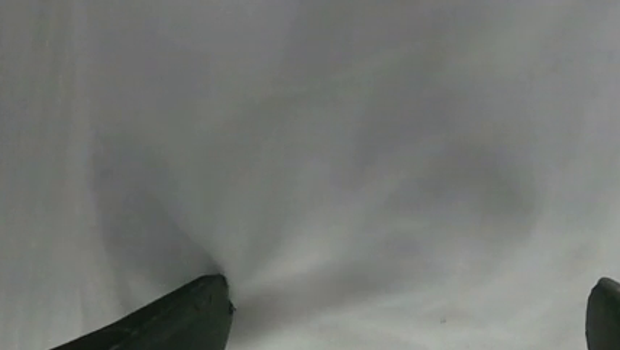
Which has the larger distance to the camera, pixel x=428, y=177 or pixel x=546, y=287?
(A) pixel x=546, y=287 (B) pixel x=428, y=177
(A) pixel x=546, y=287
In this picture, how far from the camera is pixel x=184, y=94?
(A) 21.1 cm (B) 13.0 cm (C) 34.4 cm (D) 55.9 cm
(B) 13.0 cm
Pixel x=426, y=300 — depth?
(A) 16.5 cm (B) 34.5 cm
(A) 16.5 cm
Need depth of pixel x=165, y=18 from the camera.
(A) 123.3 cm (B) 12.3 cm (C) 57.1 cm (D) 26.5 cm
(B) 12.3 cm
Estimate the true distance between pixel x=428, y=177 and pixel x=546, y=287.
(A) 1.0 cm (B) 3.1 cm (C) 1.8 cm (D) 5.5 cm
(D) 5.5 cm
